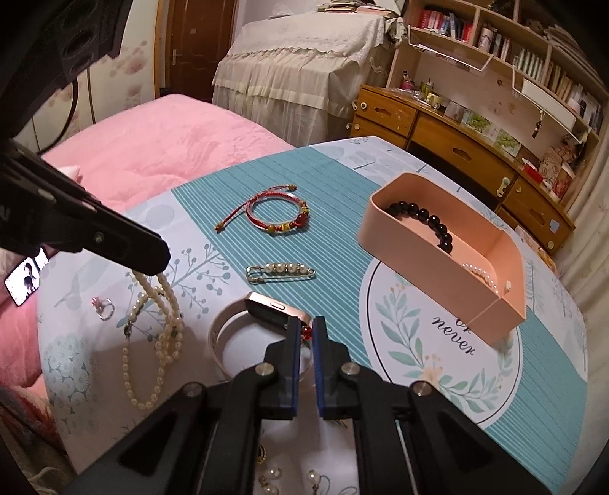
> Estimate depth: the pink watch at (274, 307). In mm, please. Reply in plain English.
The range from the camera to the pink watch at (274, 307) is 136 millimeters.
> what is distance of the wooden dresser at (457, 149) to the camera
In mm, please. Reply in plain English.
The range from the camera to the wooden dresser at (457, 149) is 730 millimeters.
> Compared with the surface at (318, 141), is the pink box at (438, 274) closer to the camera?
Yes.
